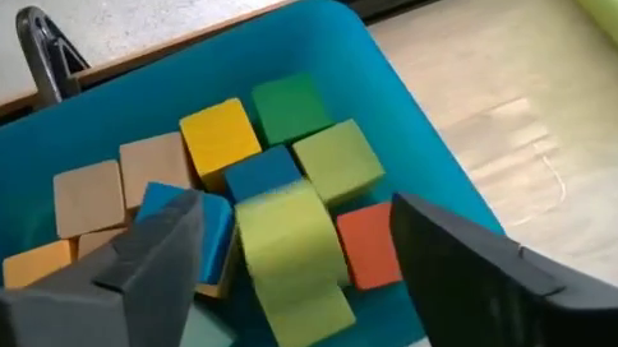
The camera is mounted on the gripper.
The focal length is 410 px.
Query: Turn the photo upside down with a half-turn. Is the tan cube at pixel (90, 207) then to the left or right of the blue block at pixel (266, 171)?
Result: Right.
Query: Starting your eye at the tan cube at pixel (90, 207) in the image and moving it to the blue block at pixel (266, 171), does your gaze move right or left?
Result: Right.
